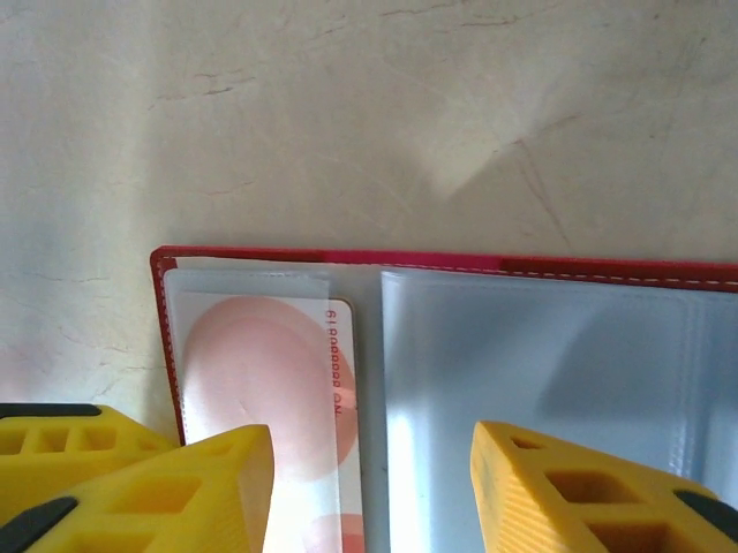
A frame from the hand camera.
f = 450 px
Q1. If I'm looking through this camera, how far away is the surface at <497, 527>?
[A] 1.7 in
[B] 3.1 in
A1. B

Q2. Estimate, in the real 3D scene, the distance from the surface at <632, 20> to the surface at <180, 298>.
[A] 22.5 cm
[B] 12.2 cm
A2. B

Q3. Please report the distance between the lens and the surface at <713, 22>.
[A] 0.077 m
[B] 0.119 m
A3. A

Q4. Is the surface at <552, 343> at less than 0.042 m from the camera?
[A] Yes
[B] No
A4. B

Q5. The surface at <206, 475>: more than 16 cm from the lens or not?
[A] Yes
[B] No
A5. B

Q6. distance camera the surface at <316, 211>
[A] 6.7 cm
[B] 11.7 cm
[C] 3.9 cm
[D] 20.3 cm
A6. B

